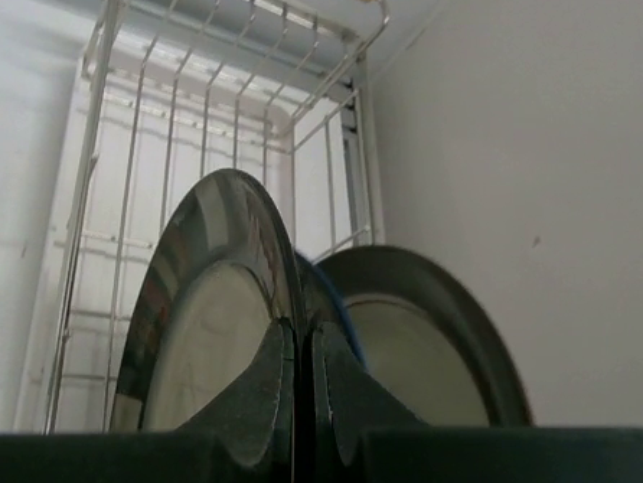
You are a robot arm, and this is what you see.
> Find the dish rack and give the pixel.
120,186
